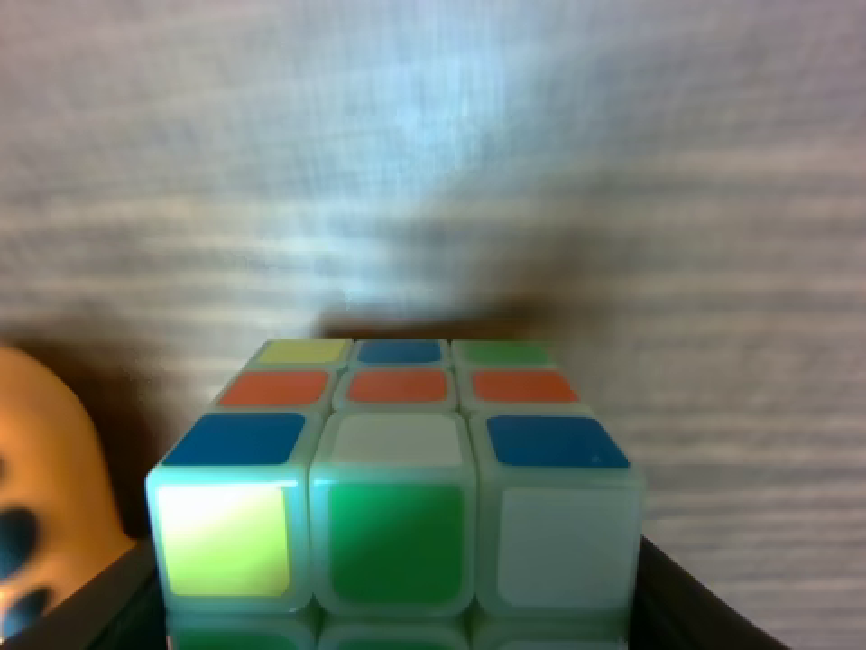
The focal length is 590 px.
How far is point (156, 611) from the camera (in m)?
0.07
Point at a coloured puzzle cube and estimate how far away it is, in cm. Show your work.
Pixel: (226, 486)
Edges: (234, 412), (234, 611)
Apparent size = 611 - 412 = 199 px
Real size ~ 2.3 cm
Distance from the camera = focal length * real size / apparent size = 590 * 2.3 / 199 = 6.8 cm
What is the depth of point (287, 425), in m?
0.07
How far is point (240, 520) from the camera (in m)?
0.06
